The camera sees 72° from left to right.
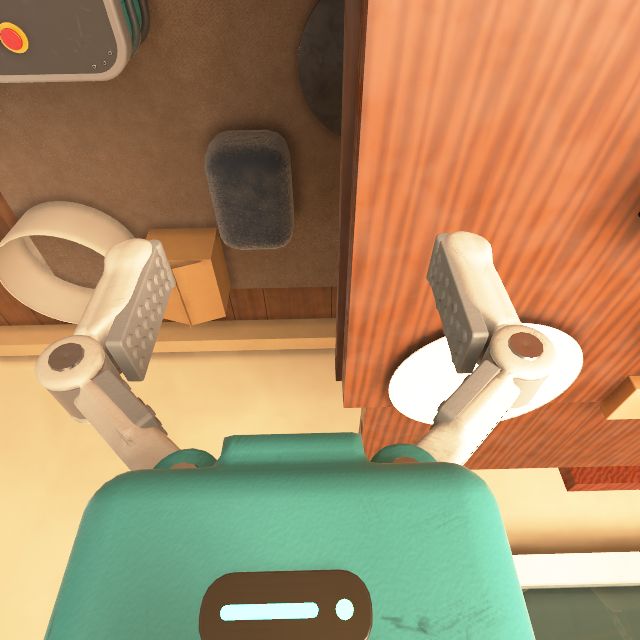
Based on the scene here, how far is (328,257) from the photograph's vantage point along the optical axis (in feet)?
4.97

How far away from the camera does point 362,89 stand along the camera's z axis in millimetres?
330

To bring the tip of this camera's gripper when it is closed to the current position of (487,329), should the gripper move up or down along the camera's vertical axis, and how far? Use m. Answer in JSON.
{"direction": "down", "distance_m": 0.019}

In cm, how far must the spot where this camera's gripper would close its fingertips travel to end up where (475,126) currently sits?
29.9

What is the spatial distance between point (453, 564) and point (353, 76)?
1.285ft

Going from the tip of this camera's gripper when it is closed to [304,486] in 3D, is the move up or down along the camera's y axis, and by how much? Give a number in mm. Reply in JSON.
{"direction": "down", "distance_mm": 39}

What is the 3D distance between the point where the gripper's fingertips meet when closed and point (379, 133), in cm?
27.5

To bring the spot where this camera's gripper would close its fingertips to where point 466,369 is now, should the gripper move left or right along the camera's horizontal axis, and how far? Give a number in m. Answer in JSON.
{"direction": "right", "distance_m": 0.039}

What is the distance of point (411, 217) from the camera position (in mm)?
417

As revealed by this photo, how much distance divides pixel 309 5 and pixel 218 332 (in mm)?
1141

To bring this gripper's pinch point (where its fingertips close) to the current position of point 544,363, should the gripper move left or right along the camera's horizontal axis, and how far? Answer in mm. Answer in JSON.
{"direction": "right", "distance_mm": 49}

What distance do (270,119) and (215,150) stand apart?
17.5cm

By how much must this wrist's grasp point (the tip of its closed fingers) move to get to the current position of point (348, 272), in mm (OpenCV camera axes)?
(39, -39, 399)

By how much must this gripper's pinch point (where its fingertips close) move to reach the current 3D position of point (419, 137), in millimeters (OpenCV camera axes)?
(86, -131, 238)

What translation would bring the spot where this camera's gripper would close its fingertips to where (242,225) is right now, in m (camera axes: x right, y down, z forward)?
(-0.207, -0.242, 1.086)

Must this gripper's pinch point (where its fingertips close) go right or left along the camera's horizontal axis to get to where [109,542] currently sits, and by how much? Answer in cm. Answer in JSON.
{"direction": "left", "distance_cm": 2.0}

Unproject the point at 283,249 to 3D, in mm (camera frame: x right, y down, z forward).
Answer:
(-123, -238, 1483)

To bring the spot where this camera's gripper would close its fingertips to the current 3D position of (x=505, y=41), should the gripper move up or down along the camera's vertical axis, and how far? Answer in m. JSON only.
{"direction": "up", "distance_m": 0.176}

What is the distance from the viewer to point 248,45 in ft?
3.33

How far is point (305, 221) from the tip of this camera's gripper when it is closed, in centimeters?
131.3
